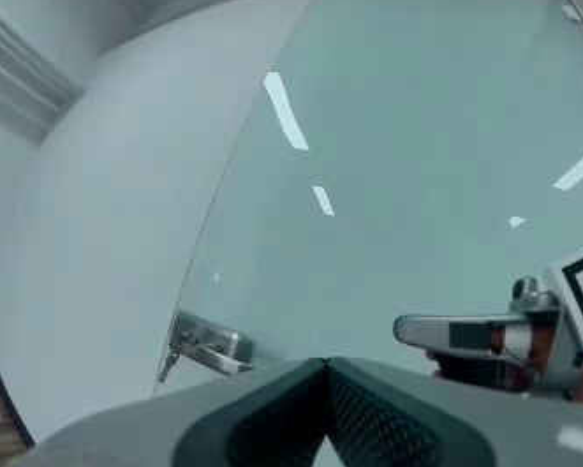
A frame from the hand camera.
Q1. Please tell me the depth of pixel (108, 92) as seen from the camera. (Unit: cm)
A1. 128.3cm

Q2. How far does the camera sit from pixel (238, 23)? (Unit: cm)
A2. 98.0cm

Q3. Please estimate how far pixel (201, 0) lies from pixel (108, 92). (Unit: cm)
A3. 112.0cm

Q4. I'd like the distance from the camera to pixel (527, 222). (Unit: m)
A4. 0.344m

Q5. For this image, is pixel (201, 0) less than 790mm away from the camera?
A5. nope

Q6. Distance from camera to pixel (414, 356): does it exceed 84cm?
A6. nope

